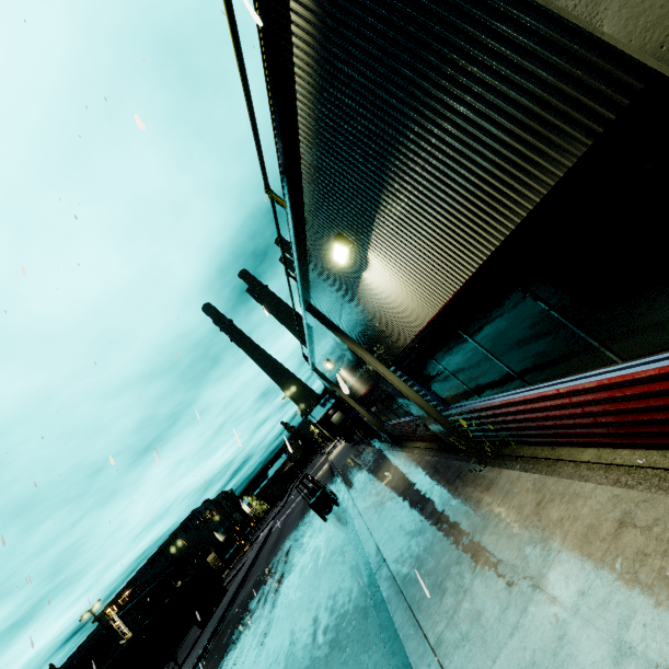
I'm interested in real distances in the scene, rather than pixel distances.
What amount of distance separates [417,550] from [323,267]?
5304 mm

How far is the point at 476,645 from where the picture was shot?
3.65 meters

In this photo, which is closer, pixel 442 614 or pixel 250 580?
pixel 442 614

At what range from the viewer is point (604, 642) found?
265 cm

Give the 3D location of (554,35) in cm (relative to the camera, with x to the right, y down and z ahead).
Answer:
(110, -150, 173)

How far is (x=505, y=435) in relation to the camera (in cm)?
623

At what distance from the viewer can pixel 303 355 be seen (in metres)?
17.3

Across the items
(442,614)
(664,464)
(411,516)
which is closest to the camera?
(664,464)

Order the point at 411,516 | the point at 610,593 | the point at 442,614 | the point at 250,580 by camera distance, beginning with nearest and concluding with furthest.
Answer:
the point at 610,593, the point at 442,614, the point at 411,516, the point at 250,580

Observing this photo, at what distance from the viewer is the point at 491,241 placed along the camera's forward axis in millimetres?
3044

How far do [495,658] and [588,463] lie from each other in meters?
2.43

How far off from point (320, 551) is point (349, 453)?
14.8 meters

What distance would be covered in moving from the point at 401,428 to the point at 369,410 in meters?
2.56

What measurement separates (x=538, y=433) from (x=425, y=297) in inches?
110

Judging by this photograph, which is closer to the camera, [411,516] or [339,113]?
[339,113]

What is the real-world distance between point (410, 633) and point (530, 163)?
222 inches

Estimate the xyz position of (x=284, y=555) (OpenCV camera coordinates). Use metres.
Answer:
(-2.98, 13.16, 21.15)

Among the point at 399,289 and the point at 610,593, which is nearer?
the point at 610,593

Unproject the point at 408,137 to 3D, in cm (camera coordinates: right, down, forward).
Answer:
(61, -160, 281)

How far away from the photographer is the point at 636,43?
4.61ft

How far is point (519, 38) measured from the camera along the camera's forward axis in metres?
1.84

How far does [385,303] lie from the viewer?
219 inches

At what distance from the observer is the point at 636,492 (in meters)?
3.33
